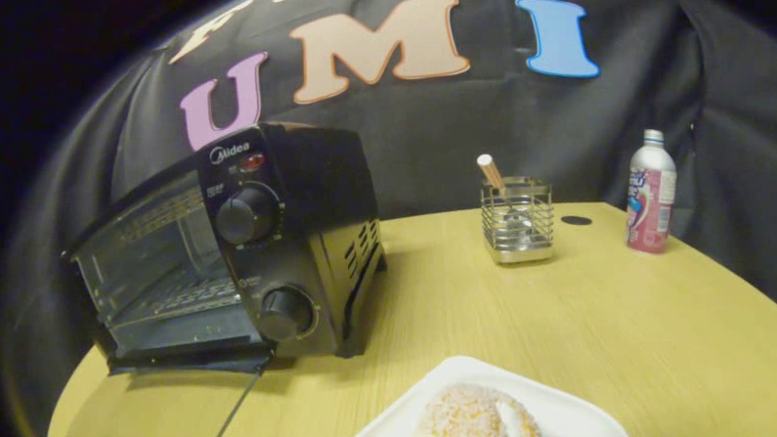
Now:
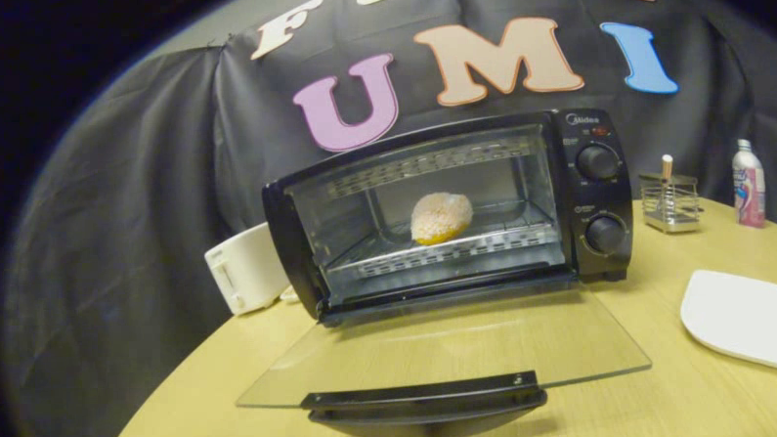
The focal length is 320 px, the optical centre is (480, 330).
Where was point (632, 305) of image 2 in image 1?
[327, 408]
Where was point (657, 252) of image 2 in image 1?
[455, 300]
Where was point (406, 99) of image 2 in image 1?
[269, 98]
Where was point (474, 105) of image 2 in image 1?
[334, 100]
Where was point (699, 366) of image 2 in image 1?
out of view
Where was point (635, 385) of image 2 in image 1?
out of view
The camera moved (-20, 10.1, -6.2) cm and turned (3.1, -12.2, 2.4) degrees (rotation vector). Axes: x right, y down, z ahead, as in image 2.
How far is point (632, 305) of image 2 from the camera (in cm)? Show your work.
Same point in image 1: (327, 408)
Lens distortion: too large to triangulate
Estimated depth ≈ 27.1 cm
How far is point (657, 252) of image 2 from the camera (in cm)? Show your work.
Same point in image 1: (455, 300)
Lens distortion: too large to triangulate
Estimated depth ≈ 36.2 cm
